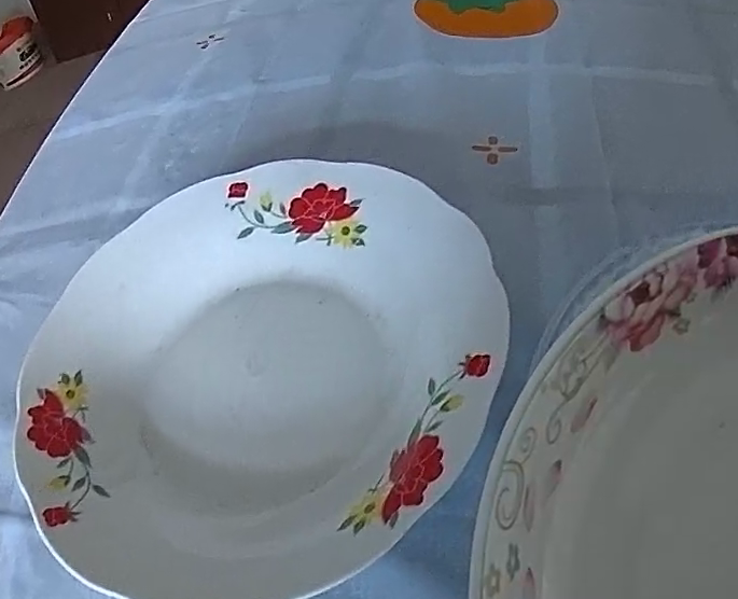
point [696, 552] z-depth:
12.5cm
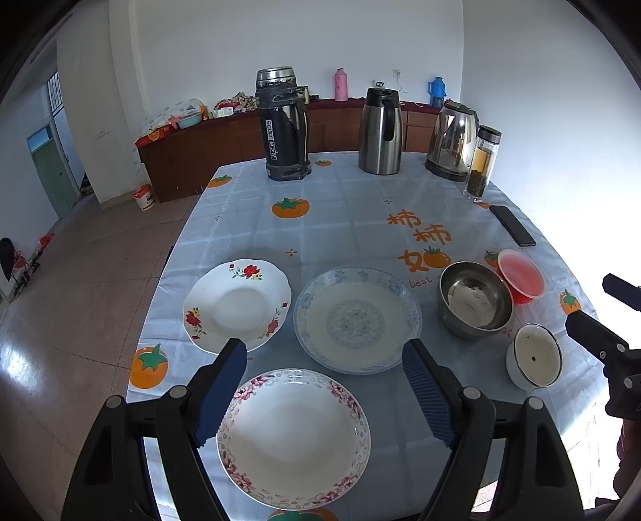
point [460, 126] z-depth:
55.5cm
